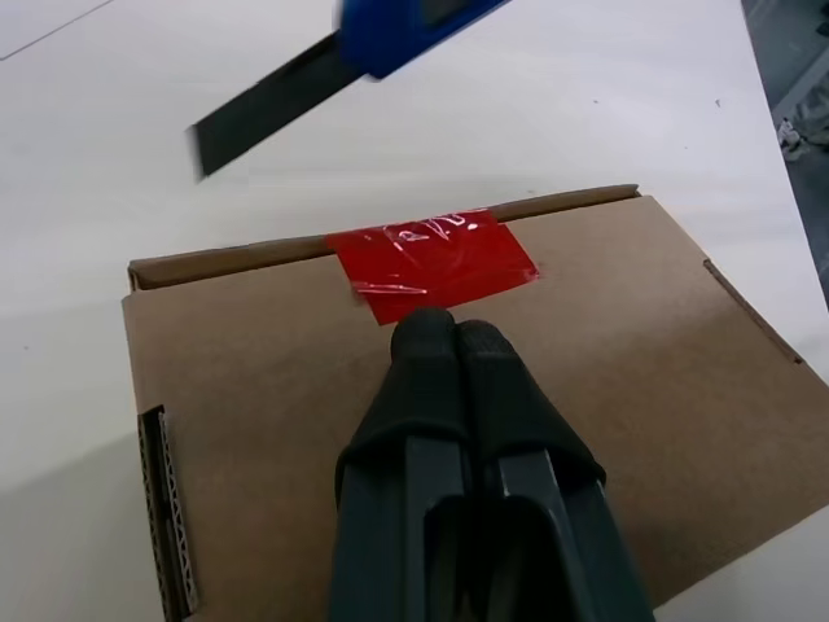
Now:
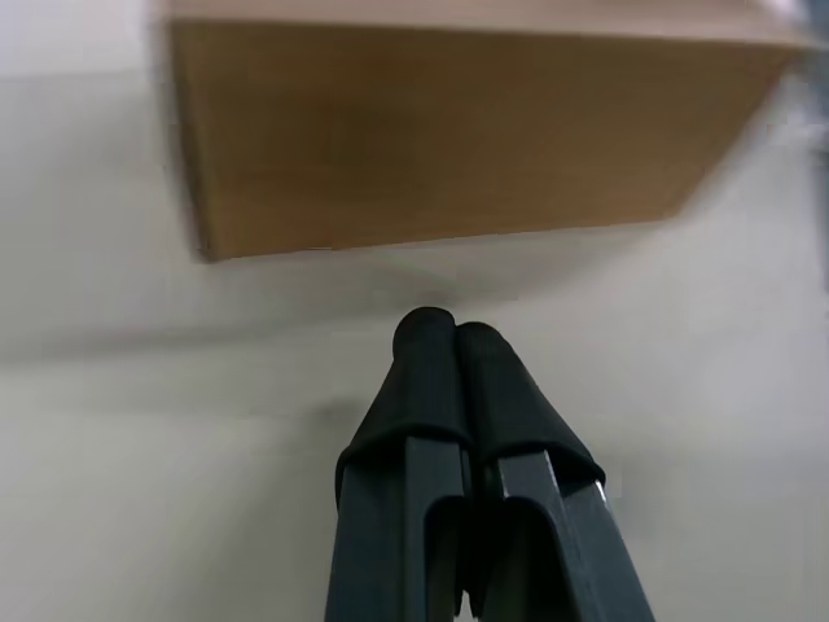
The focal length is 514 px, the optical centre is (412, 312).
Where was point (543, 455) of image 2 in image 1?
on the gripper
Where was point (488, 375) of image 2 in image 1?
on the gripper
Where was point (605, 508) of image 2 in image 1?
on the gripper
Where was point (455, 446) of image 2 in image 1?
on the gripper
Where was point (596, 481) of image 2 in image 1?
on the gripper
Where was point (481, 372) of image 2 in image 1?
on the gripper
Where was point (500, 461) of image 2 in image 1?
on the gripper
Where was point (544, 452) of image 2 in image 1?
on the gripper
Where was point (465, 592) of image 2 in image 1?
on the gripper
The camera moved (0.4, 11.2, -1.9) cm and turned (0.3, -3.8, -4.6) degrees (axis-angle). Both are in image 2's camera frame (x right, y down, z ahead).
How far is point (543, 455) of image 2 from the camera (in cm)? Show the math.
Match in image 1: it moves with the camera, so can't triangulate
Estimated depth: about 6.3 cm
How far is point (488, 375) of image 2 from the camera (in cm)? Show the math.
Match in image 1: it moves with the camera, so can't triangulate
Estimated depth: about 7.5 cm
